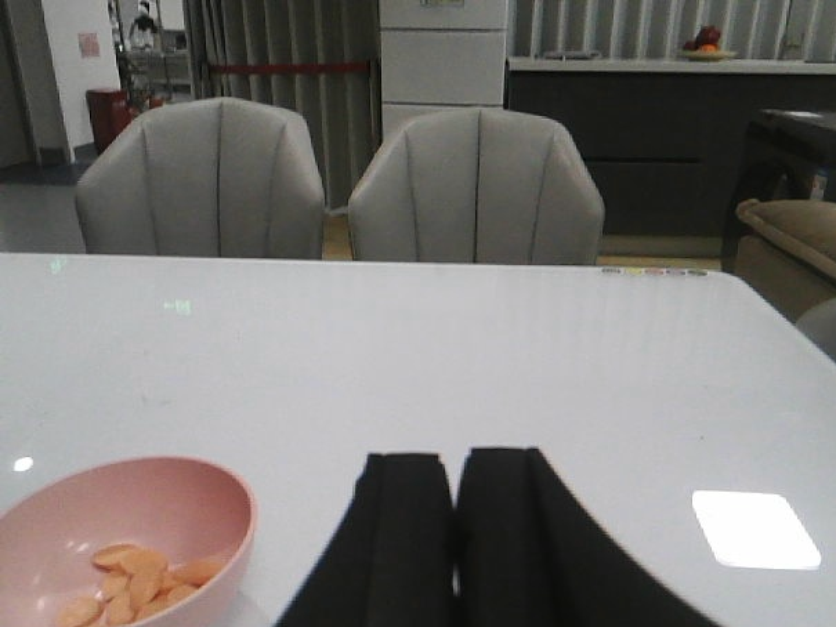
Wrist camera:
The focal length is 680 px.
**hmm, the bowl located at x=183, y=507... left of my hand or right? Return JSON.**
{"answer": "left"}

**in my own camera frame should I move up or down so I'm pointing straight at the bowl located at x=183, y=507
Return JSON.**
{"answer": "down"}

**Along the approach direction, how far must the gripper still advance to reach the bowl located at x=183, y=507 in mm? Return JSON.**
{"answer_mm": 236}

